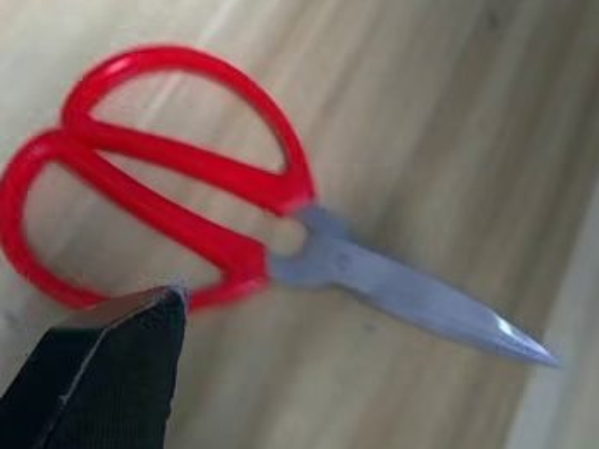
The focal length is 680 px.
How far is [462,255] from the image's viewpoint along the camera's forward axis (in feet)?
0.683

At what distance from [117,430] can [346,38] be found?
196 mm

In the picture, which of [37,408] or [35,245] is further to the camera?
[35,245]

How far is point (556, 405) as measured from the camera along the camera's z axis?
0.187 meters

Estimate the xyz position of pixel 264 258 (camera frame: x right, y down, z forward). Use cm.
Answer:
(-1.0, 1.0, 19.6)

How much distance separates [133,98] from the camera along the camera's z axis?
0.228 metres

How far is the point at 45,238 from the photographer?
0.207 metres

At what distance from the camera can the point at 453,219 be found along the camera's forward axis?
0.214 metres

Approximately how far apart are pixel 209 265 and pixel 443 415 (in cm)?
8.0

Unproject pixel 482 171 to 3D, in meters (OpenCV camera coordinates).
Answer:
(0.060, -0.017, 0.221)

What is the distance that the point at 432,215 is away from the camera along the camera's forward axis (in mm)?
214

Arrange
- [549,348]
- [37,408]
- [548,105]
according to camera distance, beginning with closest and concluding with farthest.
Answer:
[37,408]
[549,348]
[548,105]

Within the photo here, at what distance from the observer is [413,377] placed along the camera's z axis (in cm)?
19.3

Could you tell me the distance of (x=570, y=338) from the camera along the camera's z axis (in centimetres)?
19.6

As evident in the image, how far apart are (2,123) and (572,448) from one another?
203 millimetres

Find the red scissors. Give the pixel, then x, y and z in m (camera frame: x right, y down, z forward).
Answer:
(178, 203), at (-0.036, -0.006, 0.205)

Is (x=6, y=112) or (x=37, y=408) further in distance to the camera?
(x=6, y=112)
